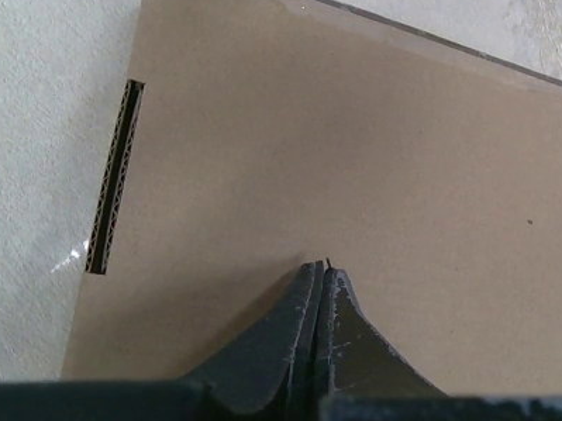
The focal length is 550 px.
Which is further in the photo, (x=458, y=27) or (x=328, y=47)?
(x=458, y=27)

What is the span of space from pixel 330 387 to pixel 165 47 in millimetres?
110

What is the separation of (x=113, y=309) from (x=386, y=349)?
77mm

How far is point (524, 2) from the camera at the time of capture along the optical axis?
237 mm

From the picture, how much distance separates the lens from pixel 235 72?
0.515 feet

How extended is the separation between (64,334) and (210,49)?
3.57 inches

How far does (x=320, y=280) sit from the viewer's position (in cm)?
13.2

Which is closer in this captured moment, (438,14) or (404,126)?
(404,126)

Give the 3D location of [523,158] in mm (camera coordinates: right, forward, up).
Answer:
(85, 184, 18)

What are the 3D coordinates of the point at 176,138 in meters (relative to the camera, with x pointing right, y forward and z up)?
(-0.027, 0.149, 0.019)

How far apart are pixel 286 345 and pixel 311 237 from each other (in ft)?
0.222

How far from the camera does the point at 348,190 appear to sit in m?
0.163

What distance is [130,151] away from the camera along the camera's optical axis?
0.146 meters

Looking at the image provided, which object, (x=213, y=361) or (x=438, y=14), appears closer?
(x=213, y=361)

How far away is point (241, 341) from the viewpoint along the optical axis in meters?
0.095

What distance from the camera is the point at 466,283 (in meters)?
0.171

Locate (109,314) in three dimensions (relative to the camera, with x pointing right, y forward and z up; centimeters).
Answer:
(-4.1, 13.9, -2.5)

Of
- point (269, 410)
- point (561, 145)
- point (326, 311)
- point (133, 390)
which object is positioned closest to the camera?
point (133, 390)

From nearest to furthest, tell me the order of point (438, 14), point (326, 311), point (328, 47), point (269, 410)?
point (269, 410) < point (326, 311) < point (328, 47) < point (438, 14)

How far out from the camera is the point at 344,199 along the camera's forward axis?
6.38 inches

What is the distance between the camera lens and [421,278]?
0.546ft

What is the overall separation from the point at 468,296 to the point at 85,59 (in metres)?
0.142
